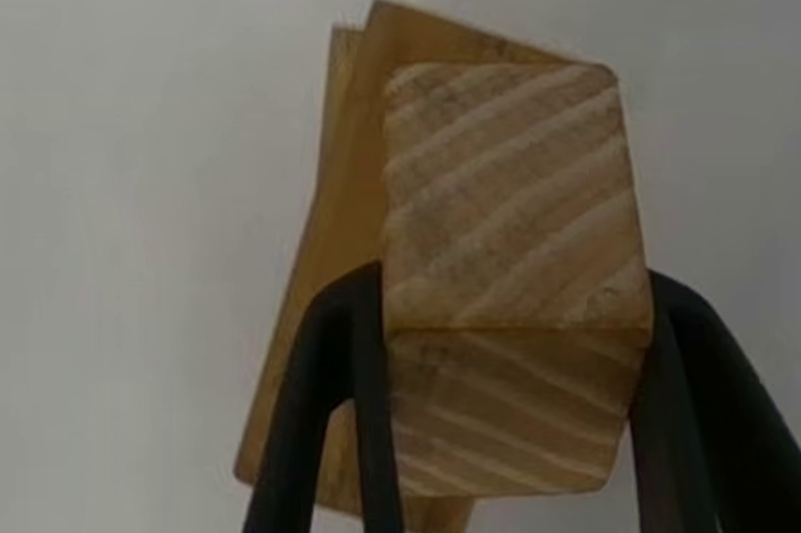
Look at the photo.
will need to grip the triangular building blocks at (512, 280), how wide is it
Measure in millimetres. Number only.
25
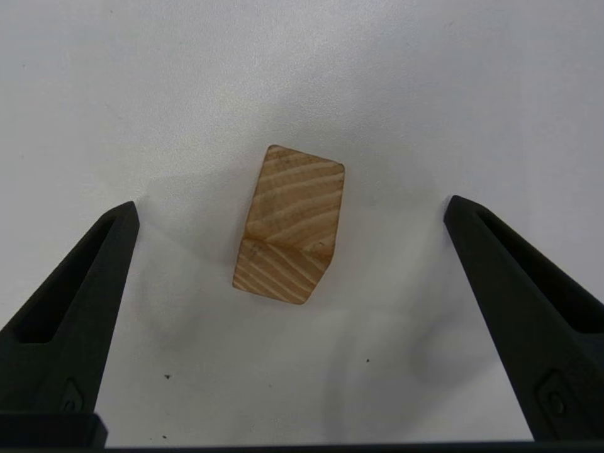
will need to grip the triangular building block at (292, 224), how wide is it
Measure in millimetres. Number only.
24
